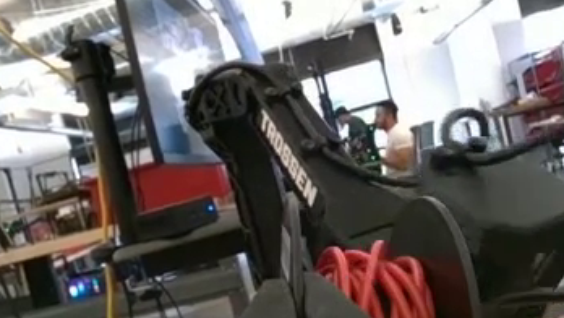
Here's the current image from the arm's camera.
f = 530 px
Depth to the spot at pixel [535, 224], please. 9.4in
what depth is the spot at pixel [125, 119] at 40.5in
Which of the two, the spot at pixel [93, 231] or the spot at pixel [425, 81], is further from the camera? the spot at pixel [425, 81]
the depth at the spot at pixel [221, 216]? 38.6in
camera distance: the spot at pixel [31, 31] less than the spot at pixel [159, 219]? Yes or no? no
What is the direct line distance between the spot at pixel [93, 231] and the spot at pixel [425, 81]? 184.8in
